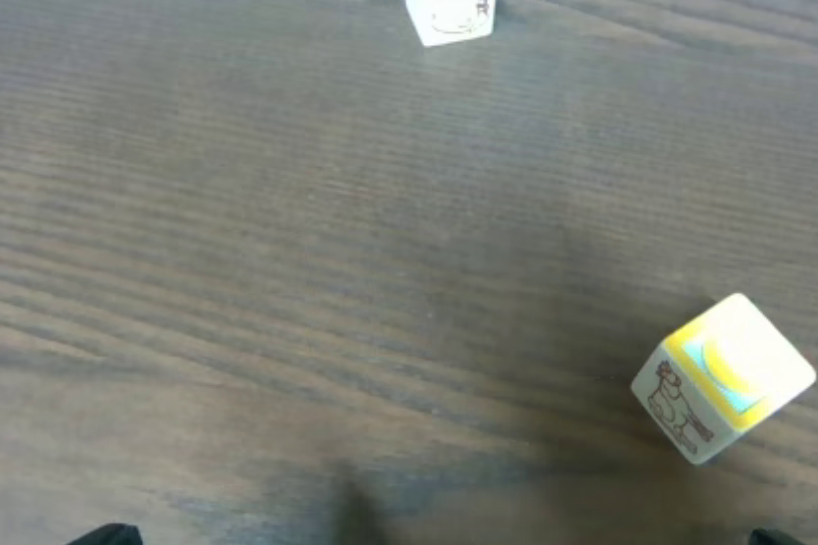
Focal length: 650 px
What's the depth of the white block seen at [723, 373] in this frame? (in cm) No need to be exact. Around 16 cm
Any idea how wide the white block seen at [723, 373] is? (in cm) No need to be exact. Around 4 cm
